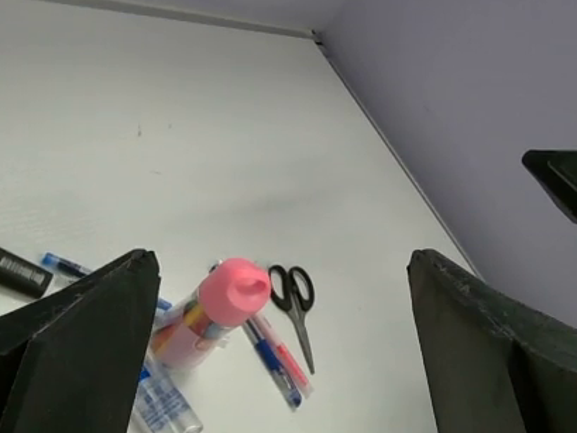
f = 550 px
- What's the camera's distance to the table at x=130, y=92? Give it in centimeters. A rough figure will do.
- approximately 61 cm
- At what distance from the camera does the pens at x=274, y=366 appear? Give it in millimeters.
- approximately 509 mm
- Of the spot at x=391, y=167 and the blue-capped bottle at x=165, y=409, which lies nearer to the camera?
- the blue-capped bottle at x=165, y=409
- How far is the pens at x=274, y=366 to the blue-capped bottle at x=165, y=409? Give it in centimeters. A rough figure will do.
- approximately 13 cm
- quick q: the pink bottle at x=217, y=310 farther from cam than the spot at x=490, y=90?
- no
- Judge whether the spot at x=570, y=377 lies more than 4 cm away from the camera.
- yes
